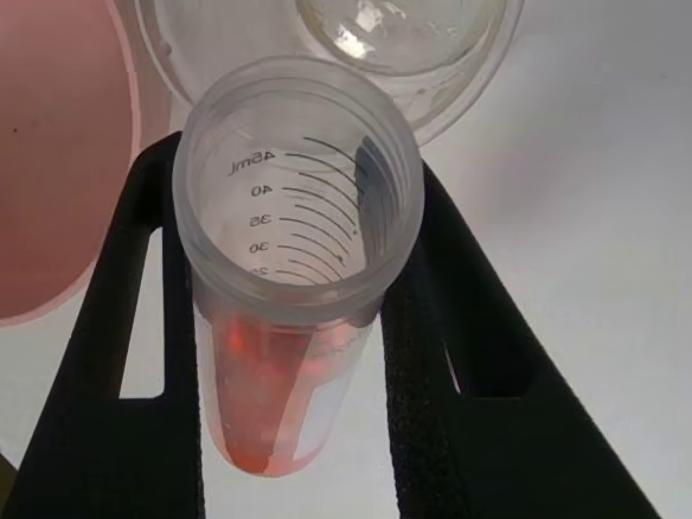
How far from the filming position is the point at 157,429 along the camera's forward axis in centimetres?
7.6

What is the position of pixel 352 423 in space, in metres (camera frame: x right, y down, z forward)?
(0.001, 0.063, 0.309)

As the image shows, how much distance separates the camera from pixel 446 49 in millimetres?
249

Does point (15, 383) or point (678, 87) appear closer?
point (678, 87)

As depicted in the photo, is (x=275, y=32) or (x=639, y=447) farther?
(x=639, y=447)

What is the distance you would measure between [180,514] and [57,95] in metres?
0.249

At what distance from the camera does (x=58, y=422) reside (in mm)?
75

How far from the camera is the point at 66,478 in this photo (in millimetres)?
70

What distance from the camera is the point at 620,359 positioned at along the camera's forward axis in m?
0.275

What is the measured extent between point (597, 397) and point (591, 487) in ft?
0.713

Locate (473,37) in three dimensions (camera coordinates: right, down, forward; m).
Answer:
(0.040, -0.070, 0.246)

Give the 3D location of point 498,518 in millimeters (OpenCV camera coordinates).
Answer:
(13, 22, 71)

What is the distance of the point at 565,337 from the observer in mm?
277

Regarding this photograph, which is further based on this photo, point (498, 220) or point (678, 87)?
point (498, 220)

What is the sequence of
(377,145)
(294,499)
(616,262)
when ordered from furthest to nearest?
(294,499), (616,262), (377,145)

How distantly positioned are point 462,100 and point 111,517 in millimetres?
210

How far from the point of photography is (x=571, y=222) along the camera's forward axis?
0.864ft

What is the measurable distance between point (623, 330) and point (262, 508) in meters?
0.163

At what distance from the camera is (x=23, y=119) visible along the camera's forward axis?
0.937 ft

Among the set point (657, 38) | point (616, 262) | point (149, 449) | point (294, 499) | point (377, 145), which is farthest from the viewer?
point (294, 499)

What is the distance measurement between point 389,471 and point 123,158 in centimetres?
15.9

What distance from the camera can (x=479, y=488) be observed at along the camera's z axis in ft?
0.240

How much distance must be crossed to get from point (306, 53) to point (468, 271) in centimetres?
17.7
